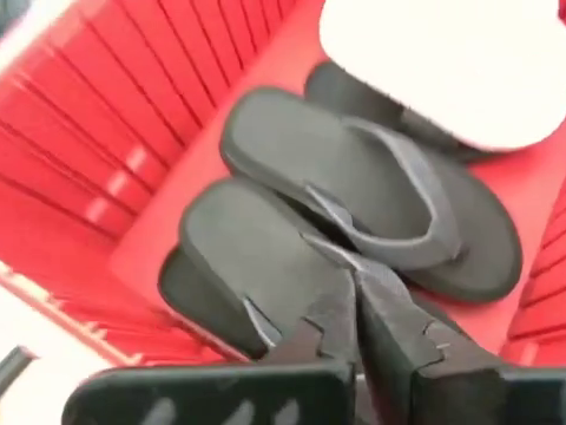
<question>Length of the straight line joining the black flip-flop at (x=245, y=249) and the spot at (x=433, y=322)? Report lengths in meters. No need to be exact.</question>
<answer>about 0.25m</answer>
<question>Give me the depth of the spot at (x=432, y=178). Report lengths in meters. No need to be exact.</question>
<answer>about 0.29m</answer>
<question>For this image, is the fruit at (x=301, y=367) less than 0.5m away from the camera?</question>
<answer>not in this picture</answer>
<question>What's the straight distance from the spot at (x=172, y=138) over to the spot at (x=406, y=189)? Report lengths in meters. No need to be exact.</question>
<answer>about 0.23m</answer>
